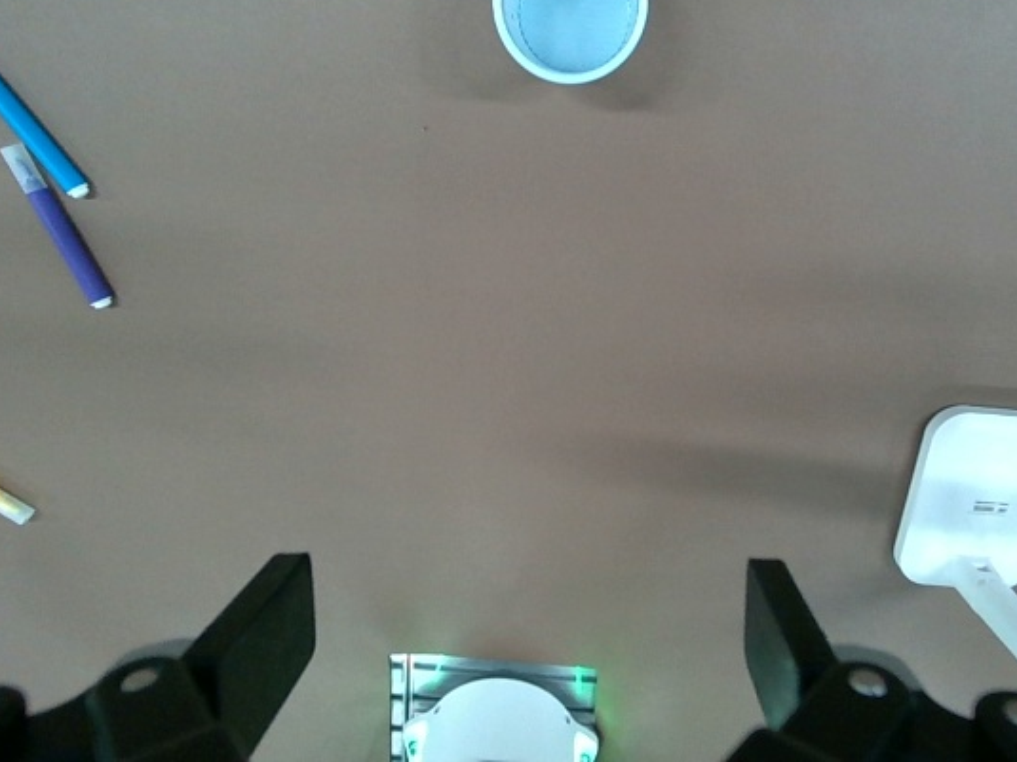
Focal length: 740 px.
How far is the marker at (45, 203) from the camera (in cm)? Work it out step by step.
Physical size ≈ 13.2 cm
Opposite edges: (12, 146), (106, 305)
Apparent size = √((106 - 12)² + (305 - 146)²) = 185 px
Distance from the camera = focal length · physical size / apparent size = 740 · 13.2 / 185 = 52.8 cm
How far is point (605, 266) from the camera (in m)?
0.568
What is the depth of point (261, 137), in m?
0.541
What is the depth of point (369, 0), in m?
0.511
